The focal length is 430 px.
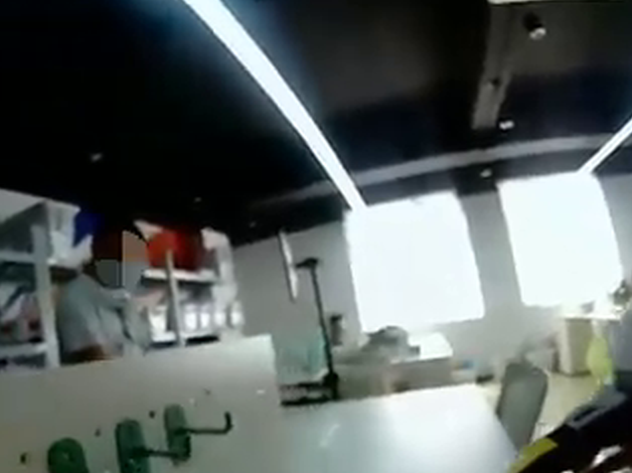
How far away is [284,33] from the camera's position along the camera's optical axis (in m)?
2.68

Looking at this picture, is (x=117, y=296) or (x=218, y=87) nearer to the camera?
(x=117, y=296)

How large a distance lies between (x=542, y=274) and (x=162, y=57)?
498.4 cm

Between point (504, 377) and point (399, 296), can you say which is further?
point (399, 296)

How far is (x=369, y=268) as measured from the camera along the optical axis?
18.101ft

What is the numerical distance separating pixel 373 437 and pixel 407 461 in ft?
0.93

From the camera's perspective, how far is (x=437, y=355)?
325.3cm

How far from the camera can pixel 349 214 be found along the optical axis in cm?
571.3

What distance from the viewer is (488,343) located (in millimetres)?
5090

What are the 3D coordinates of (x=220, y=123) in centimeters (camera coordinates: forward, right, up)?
(349.6, -76.0, 97.6)

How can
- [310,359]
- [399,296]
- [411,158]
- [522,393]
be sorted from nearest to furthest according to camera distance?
[522,393]
[310,359]
[411,158]
[399,296]

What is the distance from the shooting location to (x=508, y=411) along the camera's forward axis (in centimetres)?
113.4

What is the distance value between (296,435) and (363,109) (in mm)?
3240

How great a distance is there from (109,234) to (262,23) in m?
1.77

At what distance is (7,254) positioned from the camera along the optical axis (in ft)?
6.70

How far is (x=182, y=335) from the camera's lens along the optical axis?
349.1 cm

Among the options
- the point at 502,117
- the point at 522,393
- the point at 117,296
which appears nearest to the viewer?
the point at 522,393

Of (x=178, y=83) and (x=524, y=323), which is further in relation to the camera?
(x=524, y=323)

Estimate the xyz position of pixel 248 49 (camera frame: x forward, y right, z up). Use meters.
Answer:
(2.121, -0.301, 1.012)

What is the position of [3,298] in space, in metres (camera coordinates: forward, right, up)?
(2.364, -2.140, -0.338)

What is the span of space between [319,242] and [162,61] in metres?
3.55

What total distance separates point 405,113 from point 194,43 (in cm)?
235.5

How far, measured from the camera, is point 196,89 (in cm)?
293.6
